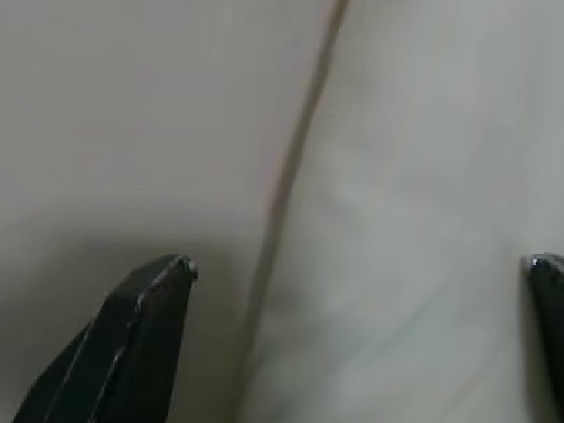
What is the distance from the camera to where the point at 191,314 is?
4.44 inches

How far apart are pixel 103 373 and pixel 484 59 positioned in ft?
0.29

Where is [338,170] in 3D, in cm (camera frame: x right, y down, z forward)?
(1.0, -0.8, 10.5)

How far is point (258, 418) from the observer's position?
95 mm

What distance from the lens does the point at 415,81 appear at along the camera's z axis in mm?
113

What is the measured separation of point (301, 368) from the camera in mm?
88

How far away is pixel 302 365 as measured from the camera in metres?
0.09

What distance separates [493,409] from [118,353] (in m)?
0.06

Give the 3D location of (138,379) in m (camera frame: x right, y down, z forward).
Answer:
(-0.019, 0.023, 0.081)

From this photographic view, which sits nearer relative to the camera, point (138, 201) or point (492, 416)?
point (492, 416)

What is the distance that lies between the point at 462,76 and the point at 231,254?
0.194 feet

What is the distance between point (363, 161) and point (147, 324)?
0.151 ft

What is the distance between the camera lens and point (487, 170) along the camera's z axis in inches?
4.05

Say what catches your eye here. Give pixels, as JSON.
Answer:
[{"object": "beige sheet", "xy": [76, 57]}]

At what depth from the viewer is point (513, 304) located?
0.10m

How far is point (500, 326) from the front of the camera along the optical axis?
99 millimetres
